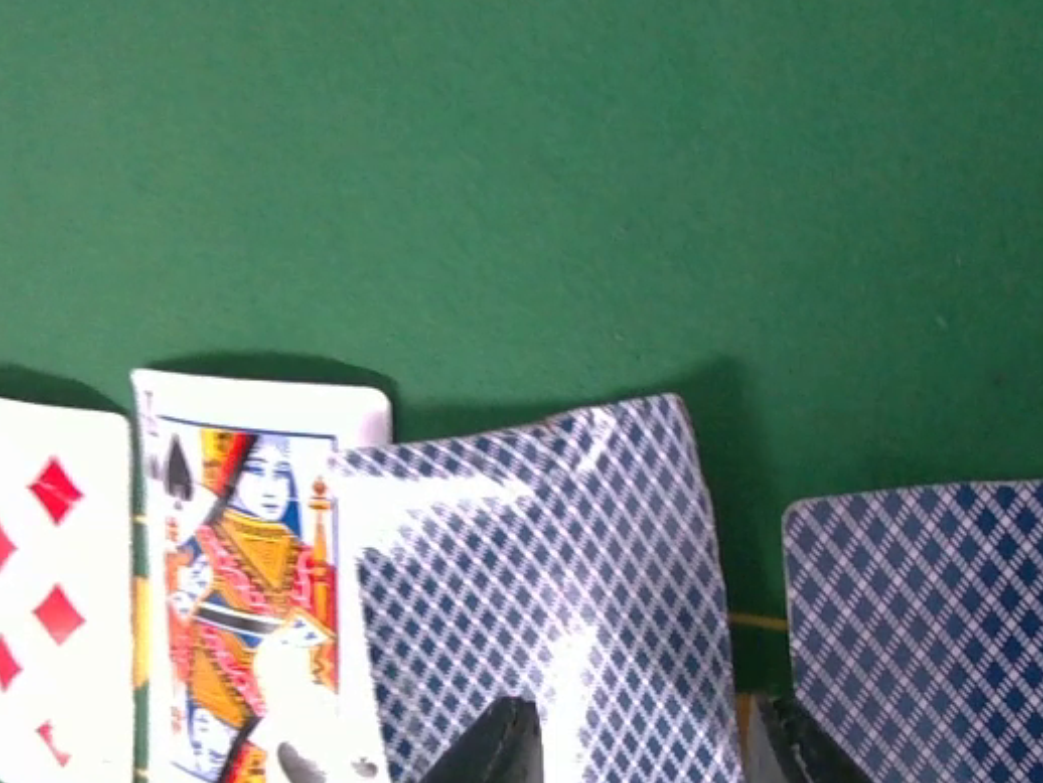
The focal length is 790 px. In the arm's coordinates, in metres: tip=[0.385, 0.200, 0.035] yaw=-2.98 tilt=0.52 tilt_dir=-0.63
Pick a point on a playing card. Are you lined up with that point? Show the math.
Playing card: pixel (61, 459)
Going straight down, the gripper lands at: (678, 709)
Gap right in the picture ~ -0.129 m
Gap up in the picture ~ 0.030 m
Picture right, in the arm's axes = (cos(yaw), sin(yaw)) = (cos(-2.98), sin(-2.98)) = (-0.987, -0.161)
Picture up, in the arm's axes = (-sin(yaw), cos(yaw)) = (0.161, -0.987)
Move = gap right * picture right + gap up * picture up = -0.129 * (-0.987, -0.161) + 0.030 * (0.161, -0.987) = (0.132, -0.009) m
New position = tip + move = (0.385, 0.200) + (0.132, -0.009) = (0.517, 0.191) m
Length of the move = sqrt(0.132**2 + (-0.009)**2) = 0.132 m
Lined up (within 0.02 m)? 0.132 >= 0.02, so no
